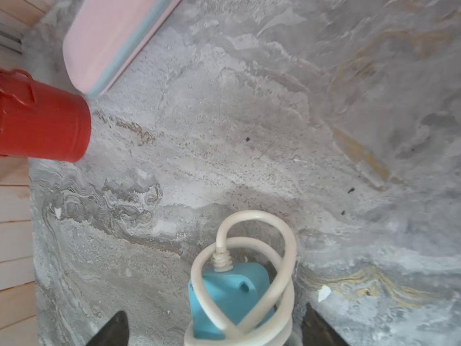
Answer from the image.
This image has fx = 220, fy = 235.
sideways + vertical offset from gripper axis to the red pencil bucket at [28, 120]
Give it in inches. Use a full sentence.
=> Lining the jaws up with the red pencil bucket requires a translation of 8.4 inches left and 1.9 inches up.
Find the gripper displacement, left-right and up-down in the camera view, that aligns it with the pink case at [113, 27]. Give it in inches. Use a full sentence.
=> The lateral and vertical move bringing the gripper in line with the pink case is 4.2 inches left and 5.1 inches up.
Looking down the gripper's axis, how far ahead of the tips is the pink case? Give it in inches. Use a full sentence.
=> The forward distance from the fingertips along the gripper's axis to the pink case is 8.2 inches.
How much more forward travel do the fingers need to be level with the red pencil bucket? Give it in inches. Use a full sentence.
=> To be level with the red pencil bucket, the gripper must still advance 7.6 inches.
